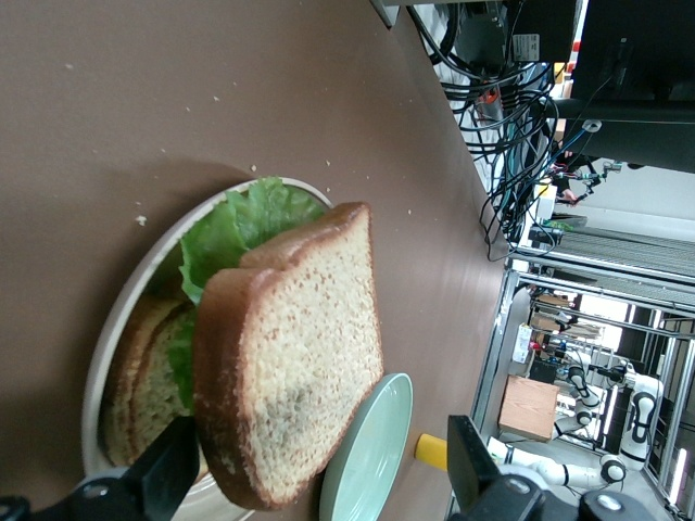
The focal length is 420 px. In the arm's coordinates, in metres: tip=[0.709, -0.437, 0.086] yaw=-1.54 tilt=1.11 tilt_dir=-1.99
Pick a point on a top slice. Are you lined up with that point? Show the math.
Top slice: at (293, 358)
Where the gripper would land, going straight down: (304, 415)
Offset right in the picture ≈ 0.001 m
Offset up in the picture ≈ 0.027 m
Picture right, in the arm's axes = (cos(yaw), sin(yaw)) = (cos(-1.54), sin(-1.54)) = (0.031, -1.000)
Picture up, in the arm's axes = (-sin(yaw), cos(yaw)) = (1.000, 0.031)
Move = offset right × picture right + offset up × picture up = 0.001 × (0.031, -1.000) + 0.027 × (1.000, 0.031) = (0.027, 0.000) m
New position = tip + move = (0.709, -0.437) + (0.027, 0.000) = (0.736, -0.437) m
Distance to move = √(0.027² + 0.000²) = 0.027 m
Lined up (within 0.02 m)? 0.027 ≥ 0.02, so no
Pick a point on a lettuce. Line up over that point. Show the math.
Lettuce: at (239, 228)
Where the gripper would land, going straight down: (304, 415)
Offset right in the picture ≈ 0.034 m, after correcting for the viewing angle (in raw pixels, the point is left of the landing spot)
Offset up in the picture ≈ 0.058 m
Picture right, in the arm's axes = (cos(yaw), sin(yaw)) = (cos(-1.54), sin(-1.54)) = (0.031, -1.000)
Picture up, in the arm's axes = (-sin(yaw), cos(yaw)) = (1.000, 0.031)
Move = offset right × picture right + offset up × picture up = 0.034 × (0.031, -1.000) + 0.058 × (1.000, 0.031) = (0.059, -0.032) m
New position = tip + move = (0.709, -0.437) + (0.059, -0.032) = (0.768, -0.469) m
Distance to move = √(0.059² + (-0.032)²) = 0.067 m
Already lined up (within 0.02 m)? 0.067 ≥ 0.02, so no
